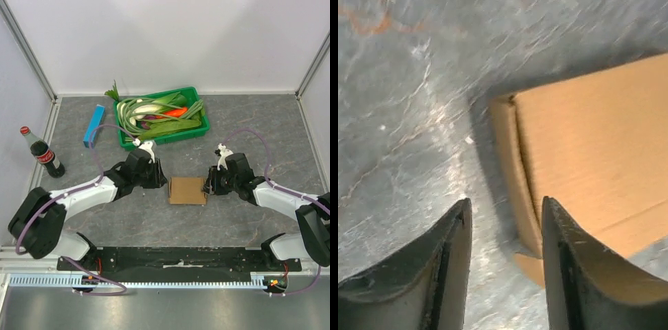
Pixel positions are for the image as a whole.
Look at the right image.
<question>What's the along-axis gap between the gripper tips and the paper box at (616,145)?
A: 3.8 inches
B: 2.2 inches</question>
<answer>B: 2.2 inches</answer>
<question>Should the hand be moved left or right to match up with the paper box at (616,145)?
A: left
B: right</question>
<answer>B: right</answer>
